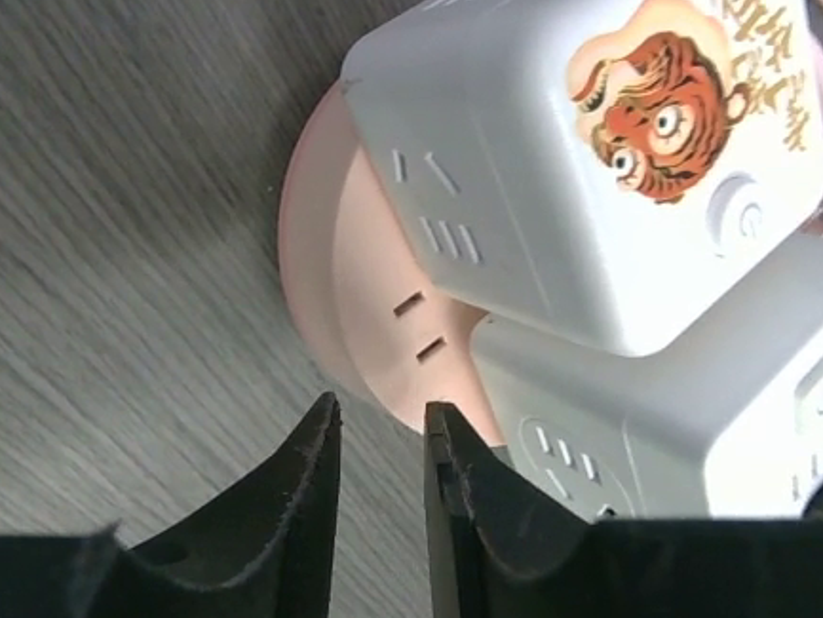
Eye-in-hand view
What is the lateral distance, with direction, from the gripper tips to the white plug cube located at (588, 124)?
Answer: Right 1.1 inches
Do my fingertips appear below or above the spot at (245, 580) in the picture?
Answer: Above
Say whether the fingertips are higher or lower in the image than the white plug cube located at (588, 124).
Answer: Lower
